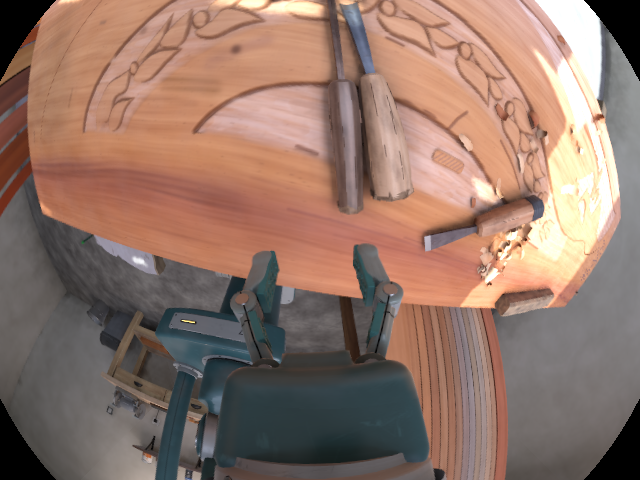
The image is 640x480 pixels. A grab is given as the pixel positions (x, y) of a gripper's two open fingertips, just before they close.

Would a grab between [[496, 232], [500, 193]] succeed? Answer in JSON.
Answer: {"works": true}

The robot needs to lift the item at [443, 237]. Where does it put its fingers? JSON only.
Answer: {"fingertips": [[481, 240], [495, 193]]}

